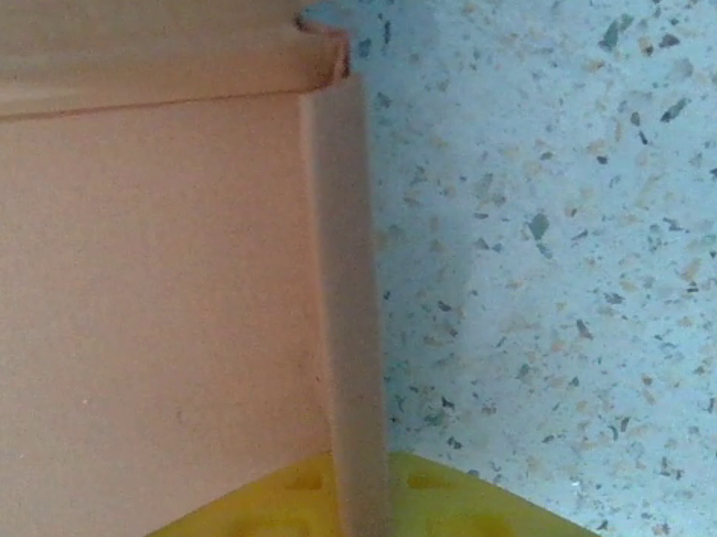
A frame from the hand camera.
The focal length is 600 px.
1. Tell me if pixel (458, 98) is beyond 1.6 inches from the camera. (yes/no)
Yes
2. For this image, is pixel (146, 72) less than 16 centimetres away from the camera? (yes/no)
Yes
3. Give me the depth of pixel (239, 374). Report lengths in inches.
It's about 3.9 inches away.
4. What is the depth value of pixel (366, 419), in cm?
Somewhere near 6.7 centimetres.
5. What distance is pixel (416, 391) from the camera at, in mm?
The camera is 105 millimetres from pixel (416, 391).
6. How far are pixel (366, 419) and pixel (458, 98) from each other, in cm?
About 5.2 centimetres apart.
